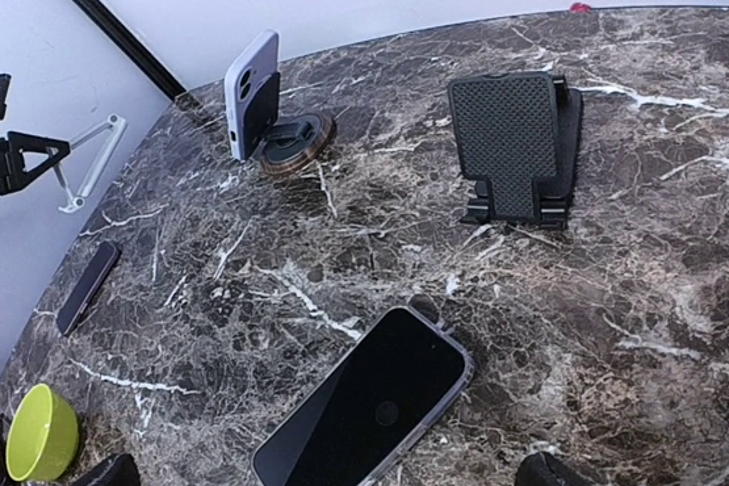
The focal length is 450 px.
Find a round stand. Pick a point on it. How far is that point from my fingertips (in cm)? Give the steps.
Where the fingertips would meet: at (328, 485), depth ≈ 9.4 cm
Round stand: at (284, 156), depth ≈ 45.7 cm
Forward = object depth - fingertip depth = 45.7 - 9.4 = 36.3 cm
Right of the fingertips ≈ -4.5 cm
Down from the fingertips ≈ -15.5 cm
Straight-line distance = √(forward² + right² + down²) = √(36.3² + (-4.5)² + (-15.5)²) = 39.7 cm
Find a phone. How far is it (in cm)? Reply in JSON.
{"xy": [393, 386], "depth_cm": 25.4}
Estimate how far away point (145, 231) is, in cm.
57.4
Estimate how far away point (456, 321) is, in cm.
26.8
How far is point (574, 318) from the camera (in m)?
0.23
